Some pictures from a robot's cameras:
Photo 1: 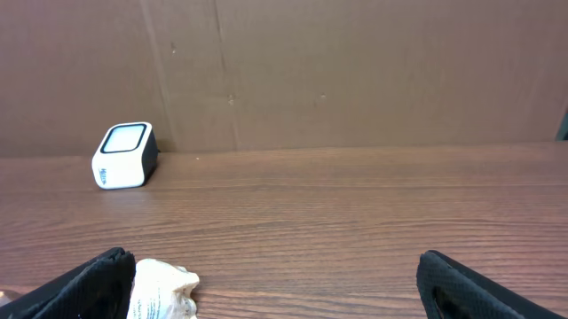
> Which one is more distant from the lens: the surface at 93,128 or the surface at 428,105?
The surface at 93,128.
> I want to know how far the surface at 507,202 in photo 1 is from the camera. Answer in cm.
40.4 centimetres.
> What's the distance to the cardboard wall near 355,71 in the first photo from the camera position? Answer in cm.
55.5 centimetres.
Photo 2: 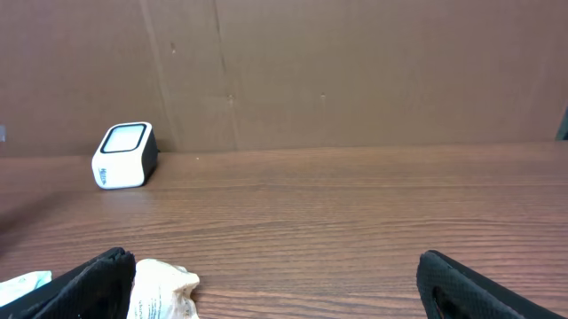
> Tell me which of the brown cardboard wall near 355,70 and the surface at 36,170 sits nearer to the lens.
The brown cardboard wall near 355,70.
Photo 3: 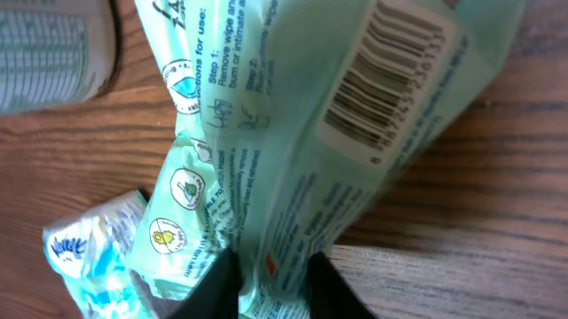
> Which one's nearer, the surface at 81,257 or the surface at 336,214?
The surface at 336,214.
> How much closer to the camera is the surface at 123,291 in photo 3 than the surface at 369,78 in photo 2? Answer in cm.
43.1 centimetres.
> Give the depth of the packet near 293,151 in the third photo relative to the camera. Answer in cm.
7.6 centimetres.
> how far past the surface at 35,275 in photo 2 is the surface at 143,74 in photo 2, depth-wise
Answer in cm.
27.6 centimetres.
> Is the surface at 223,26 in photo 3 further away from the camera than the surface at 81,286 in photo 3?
No.
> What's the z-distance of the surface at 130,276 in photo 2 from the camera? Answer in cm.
9.3 centimetres.
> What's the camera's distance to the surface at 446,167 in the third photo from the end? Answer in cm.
50.5 centimetres.
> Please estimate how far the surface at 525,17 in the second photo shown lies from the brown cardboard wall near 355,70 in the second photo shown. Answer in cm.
29.1 centimetres.
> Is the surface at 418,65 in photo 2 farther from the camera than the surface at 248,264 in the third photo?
Yes.
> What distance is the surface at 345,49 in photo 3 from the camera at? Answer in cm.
6.9 centimetres.
